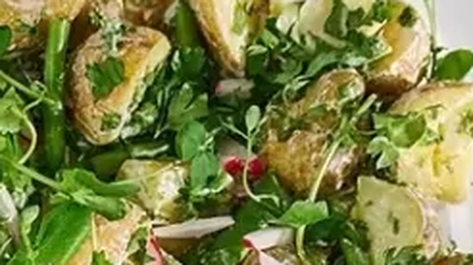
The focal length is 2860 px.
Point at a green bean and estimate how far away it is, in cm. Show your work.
Pixel: (56, 93)
Edges: (54, 171), (56, 18)
Span in pixels = sqrt((56 - 54)^2 + (171 - 18)^2) = 153 px
Real span ≈ 4.9 cm
Distance = focal length * real span / span in pixels = 2860 * 4.9 / 153 = 91.6 cm
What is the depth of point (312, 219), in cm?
88.5
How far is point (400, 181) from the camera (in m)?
0.899
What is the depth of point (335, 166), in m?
0.898
